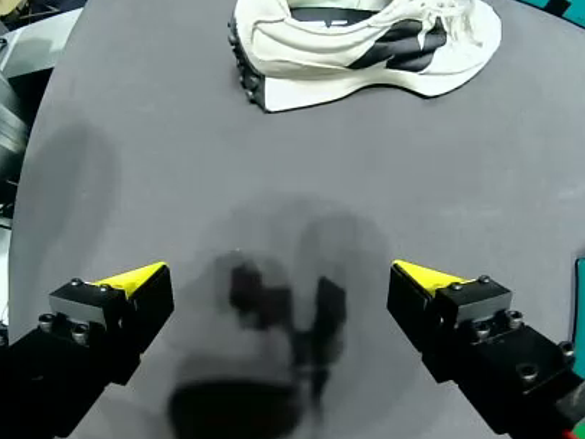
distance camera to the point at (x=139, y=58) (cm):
26
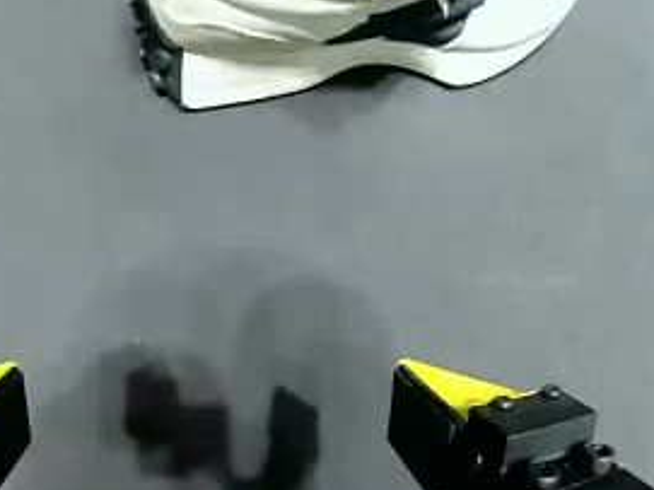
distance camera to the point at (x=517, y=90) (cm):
30
